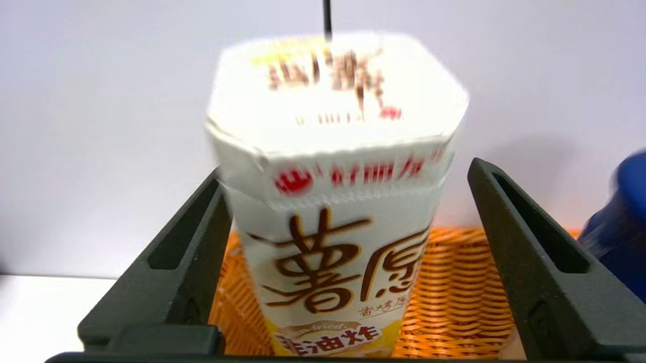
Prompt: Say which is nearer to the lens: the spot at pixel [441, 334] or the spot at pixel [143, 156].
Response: the spot at pixel [143, 156]

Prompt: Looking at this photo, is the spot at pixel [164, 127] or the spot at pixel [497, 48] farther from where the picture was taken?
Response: the spot at pixel [164, 127]

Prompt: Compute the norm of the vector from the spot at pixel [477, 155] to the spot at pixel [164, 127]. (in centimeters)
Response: 18.8 centimetres

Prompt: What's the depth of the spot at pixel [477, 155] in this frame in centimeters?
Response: 19.2 centimetres

